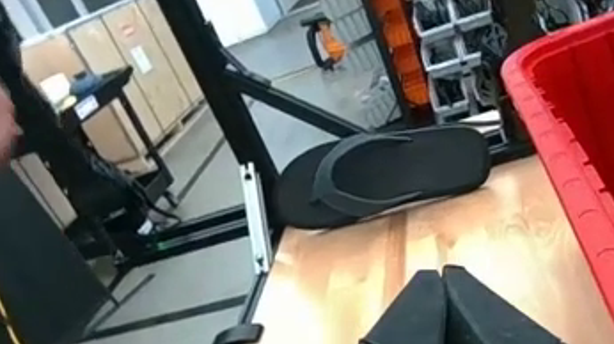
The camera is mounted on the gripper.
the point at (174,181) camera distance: 12.6 ft
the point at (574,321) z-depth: 1.5 ft
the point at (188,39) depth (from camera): 2.4 ft
